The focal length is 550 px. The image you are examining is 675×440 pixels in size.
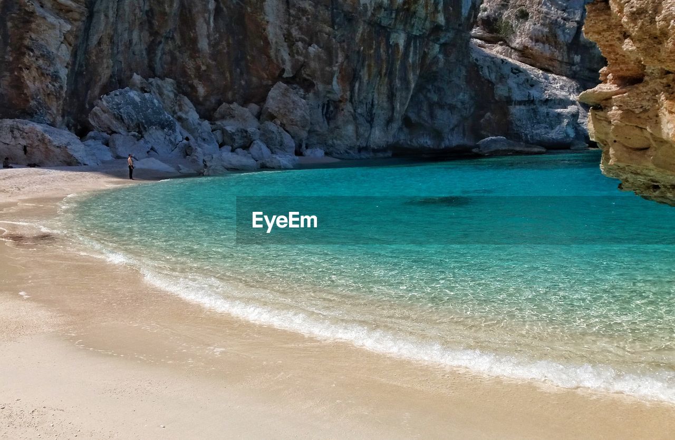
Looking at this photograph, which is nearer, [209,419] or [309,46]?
[209,419]

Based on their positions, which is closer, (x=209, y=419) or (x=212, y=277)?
(x=209, y=419)

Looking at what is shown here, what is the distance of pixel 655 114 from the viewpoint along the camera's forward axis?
4.57m

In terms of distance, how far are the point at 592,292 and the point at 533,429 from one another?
14.2ft

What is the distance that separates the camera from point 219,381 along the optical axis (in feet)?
16.0

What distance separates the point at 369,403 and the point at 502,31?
191 ft

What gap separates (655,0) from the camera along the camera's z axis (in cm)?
412

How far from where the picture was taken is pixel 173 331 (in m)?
6.25

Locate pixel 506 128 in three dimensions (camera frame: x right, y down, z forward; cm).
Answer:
(1633, -881, 5350)

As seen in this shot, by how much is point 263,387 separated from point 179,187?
19673mm

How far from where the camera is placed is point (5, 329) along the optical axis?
20.1ft

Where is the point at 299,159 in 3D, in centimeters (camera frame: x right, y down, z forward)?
(-280, -445, 4059)

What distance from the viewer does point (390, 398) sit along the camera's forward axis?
183 inches

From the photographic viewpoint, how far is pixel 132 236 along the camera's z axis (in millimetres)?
12125

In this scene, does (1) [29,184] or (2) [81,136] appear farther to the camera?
(2) [81,136]

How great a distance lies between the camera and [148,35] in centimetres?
3725

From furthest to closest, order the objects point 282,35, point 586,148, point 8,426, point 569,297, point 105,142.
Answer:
point 586,148 → point 282,35 → point 105,142 → point 569,297 → point 8,426

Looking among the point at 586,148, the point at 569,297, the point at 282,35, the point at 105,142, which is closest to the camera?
the point at 569,297

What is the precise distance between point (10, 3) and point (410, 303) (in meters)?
28.8

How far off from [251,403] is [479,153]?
4944 centimetres

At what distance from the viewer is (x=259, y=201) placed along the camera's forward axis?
1956cm

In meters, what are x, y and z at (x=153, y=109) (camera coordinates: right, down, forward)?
(-10.99, -6.59, 33.12)

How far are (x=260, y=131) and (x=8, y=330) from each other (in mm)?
35311
